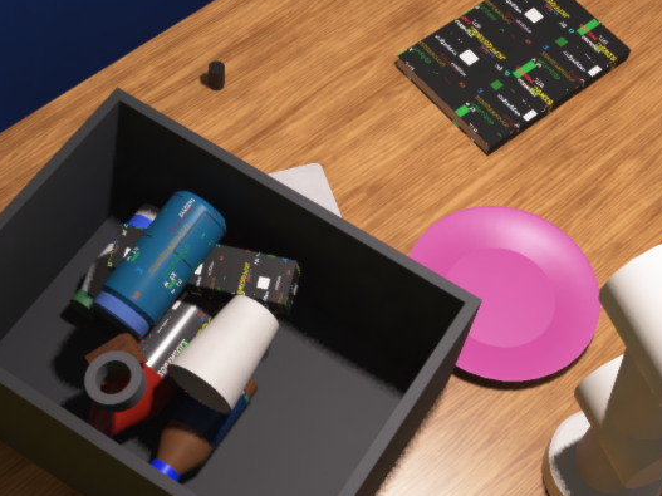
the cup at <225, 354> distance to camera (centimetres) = 115
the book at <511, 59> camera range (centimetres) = 148
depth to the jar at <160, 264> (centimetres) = 117
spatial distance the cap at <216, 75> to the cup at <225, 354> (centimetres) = 39
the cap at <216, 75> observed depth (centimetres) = 142
